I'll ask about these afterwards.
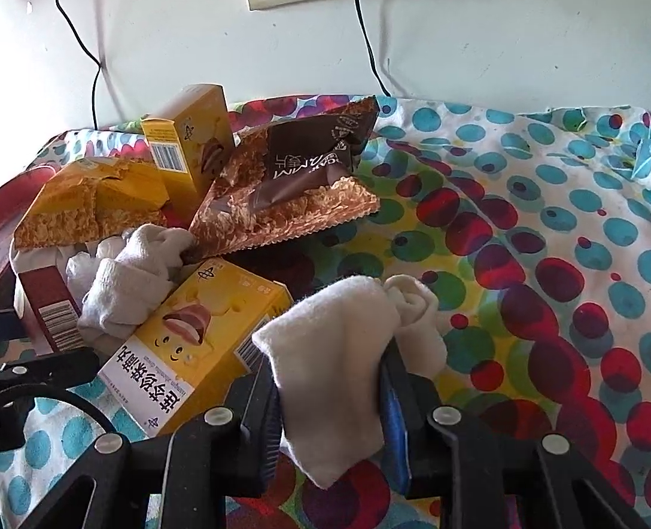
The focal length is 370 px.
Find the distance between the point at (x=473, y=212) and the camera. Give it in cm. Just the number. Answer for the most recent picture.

19.6

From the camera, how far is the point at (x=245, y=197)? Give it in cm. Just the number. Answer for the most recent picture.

18.8

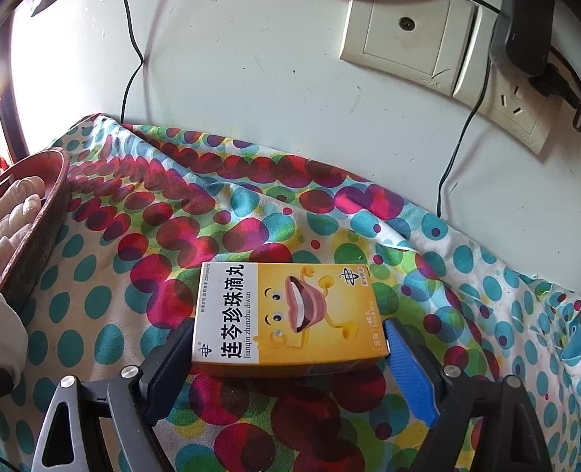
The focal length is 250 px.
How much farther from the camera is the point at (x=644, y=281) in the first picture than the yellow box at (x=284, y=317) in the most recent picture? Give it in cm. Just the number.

4.5

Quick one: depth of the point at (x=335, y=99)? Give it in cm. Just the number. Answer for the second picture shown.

17.3

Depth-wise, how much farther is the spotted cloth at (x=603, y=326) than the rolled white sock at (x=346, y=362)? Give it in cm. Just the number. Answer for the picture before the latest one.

3.3

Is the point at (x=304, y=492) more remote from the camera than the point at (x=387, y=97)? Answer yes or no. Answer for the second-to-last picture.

no

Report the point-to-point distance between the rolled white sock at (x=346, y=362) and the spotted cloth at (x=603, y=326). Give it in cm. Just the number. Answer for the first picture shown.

13.2

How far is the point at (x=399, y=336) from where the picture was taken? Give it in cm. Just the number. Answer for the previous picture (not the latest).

12.2

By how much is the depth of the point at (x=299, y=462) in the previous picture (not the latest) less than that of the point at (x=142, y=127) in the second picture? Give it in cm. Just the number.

13.9

